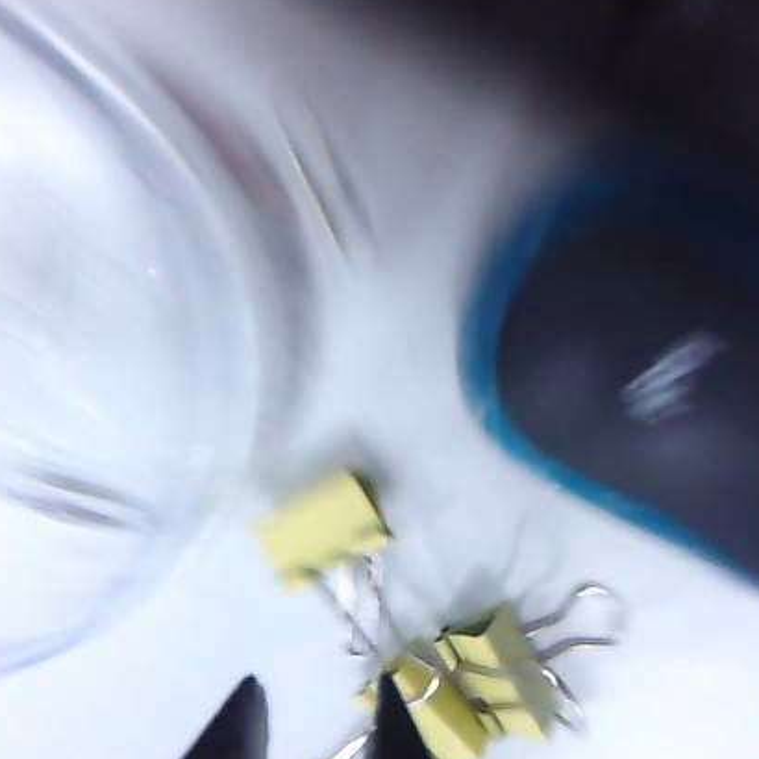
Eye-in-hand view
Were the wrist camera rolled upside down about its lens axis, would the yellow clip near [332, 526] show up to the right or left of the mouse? right
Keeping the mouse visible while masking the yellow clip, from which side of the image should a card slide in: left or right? left
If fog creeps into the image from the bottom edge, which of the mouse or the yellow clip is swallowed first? the yellow clip
